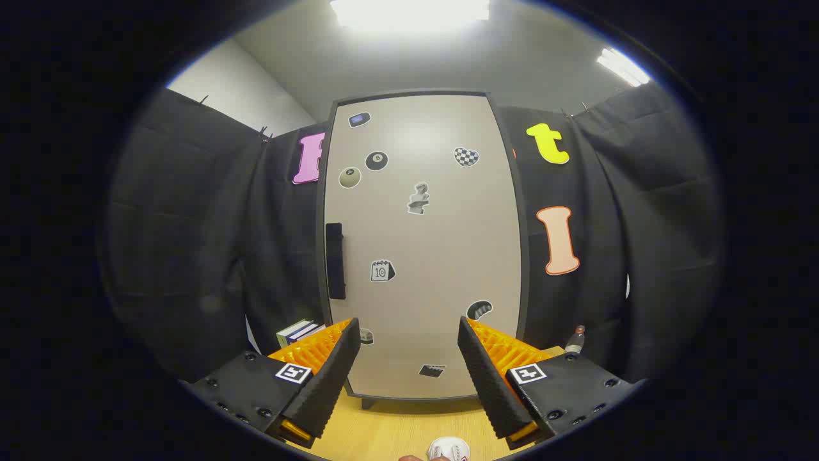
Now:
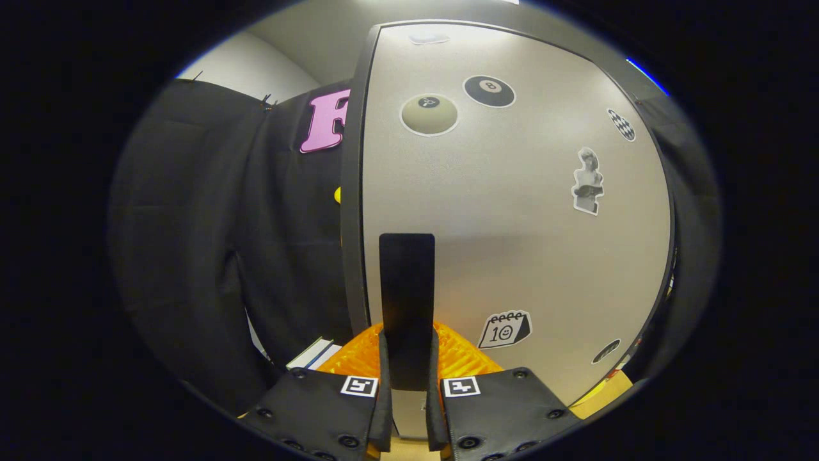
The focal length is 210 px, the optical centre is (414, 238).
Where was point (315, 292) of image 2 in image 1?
[302, 290]
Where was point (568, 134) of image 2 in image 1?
[413, 176]
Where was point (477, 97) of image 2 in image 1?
[370, 166]
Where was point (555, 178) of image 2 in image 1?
[399, 200]
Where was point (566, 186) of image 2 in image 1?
[404, 203]
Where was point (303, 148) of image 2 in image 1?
[295, 180]
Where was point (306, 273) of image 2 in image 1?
[295, 275]
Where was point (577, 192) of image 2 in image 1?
[410, 205]
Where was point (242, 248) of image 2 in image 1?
[243, 256]
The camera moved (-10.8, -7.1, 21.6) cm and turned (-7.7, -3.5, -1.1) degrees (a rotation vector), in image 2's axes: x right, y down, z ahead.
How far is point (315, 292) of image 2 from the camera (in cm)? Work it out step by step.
Match in image 1: (302, 290)
Lens distortion: too large to triangulate
Estimated depth ≈ 64.7 cm
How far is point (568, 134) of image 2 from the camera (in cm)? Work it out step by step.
Match in image 1: (413, 176)
Lens distortion: too large to triangulate
Estimated depth ≈ 11.9 cm
